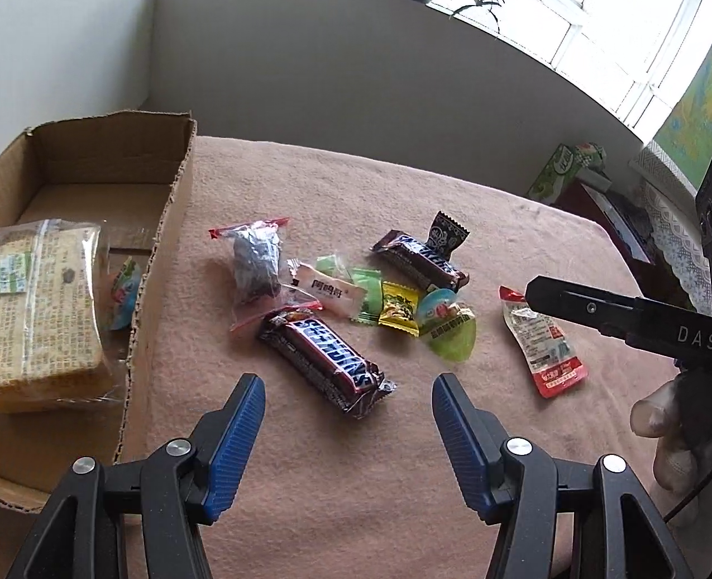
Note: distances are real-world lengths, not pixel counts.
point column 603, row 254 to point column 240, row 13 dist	79 centimetres
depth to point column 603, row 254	43 centimetres
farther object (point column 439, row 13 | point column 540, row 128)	point column 540, row 128
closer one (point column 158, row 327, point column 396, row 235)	point column 158, row 327
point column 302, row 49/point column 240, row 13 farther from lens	point column 302, row 49
